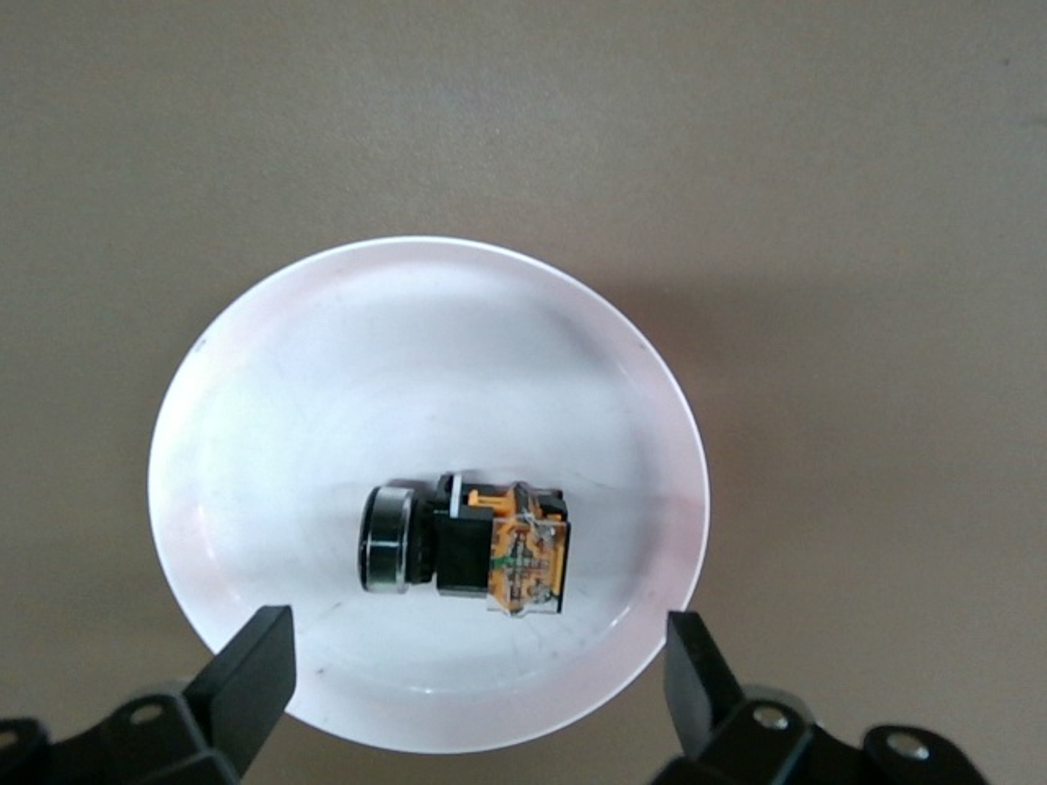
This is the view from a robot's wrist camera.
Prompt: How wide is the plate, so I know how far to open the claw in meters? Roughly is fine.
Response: Looks like 0.18 meters.

